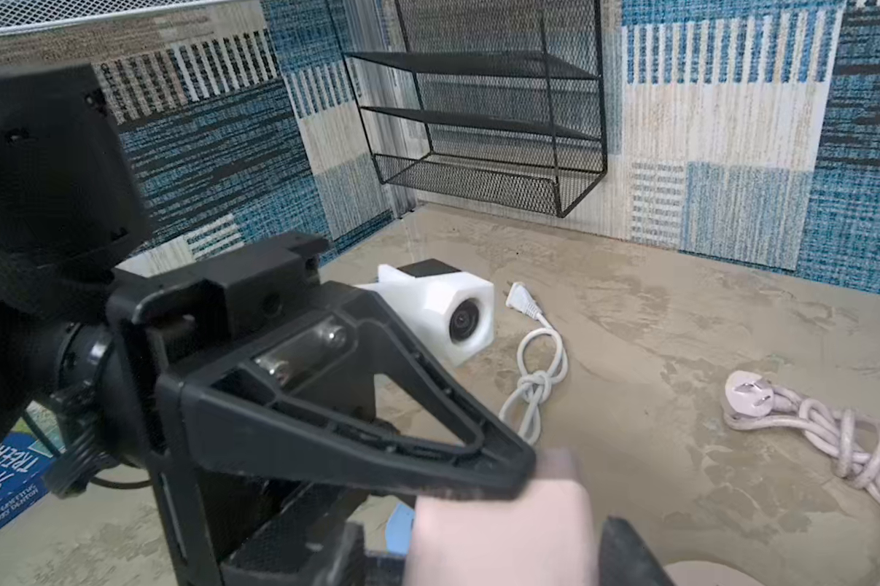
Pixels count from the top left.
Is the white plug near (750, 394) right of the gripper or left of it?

right

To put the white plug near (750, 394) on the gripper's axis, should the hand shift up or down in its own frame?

down

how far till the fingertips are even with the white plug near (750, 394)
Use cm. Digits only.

23.9

